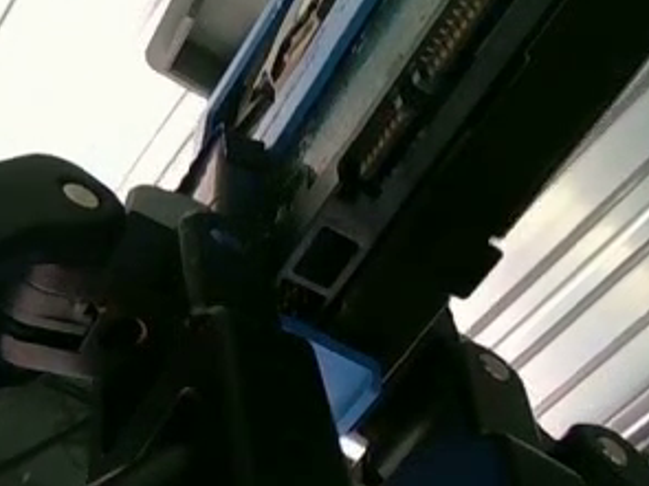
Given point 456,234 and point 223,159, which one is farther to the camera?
point 223,159

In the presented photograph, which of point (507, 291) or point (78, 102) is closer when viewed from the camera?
point (78, 102)

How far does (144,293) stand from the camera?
0.115 m

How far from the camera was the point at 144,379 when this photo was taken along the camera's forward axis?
11.2 centimetres

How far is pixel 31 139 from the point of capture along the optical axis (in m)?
0.496

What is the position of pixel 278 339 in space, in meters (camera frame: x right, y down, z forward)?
(-0.005, 0.011, 0.099)

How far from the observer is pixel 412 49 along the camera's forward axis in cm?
11.3

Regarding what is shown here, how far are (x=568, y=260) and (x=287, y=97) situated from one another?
0.413 meters

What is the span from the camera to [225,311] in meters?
0.099

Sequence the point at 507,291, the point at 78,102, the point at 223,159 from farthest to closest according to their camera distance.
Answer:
the point at 507,291, the point at 78,102, the point at 223,159

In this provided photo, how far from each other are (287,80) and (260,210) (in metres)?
0.045

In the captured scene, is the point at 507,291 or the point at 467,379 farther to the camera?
the point at 507,291

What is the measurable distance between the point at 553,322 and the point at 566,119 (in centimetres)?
47.3

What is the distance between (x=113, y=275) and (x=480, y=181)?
4.9 centimetres

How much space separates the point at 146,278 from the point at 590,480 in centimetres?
6.7

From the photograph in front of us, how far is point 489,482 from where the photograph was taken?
0.105 metres

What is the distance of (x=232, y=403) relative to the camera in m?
0.086

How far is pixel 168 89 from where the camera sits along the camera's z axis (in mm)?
482

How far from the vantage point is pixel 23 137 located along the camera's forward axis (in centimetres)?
49.5

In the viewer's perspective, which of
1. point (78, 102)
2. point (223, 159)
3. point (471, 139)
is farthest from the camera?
point (78, 102)

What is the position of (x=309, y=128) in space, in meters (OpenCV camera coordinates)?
(-0.003, -0.019, 0.143)

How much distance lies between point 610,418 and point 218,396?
564mm

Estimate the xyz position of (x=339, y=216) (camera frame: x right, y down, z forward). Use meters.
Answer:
(0.002, -0.003, 0.118)
